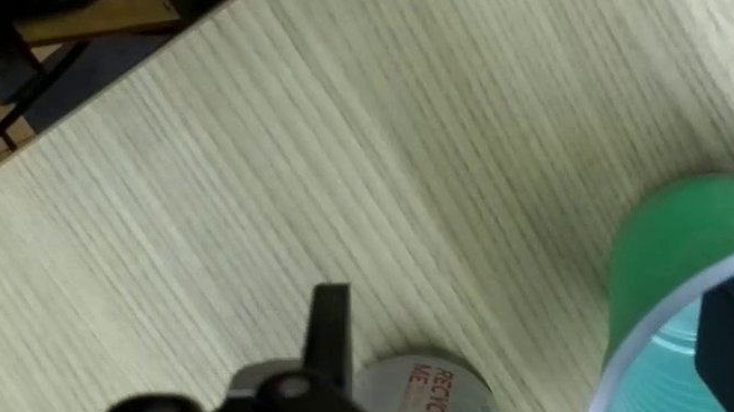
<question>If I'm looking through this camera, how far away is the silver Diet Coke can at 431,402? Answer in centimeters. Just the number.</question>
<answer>24.4</answer>
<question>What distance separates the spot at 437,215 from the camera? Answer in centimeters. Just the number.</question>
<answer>26.8</answer>
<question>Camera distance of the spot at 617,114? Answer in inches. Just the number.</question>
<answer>9.9</answer>
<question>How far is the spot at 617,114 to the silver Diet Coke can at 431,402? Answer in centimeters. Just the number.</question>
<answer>10.5</answer>
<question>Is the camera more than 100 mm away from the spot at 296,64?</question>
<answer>Yes</answer>
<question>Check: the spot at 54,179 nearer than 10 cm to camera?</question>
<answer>No</answer>
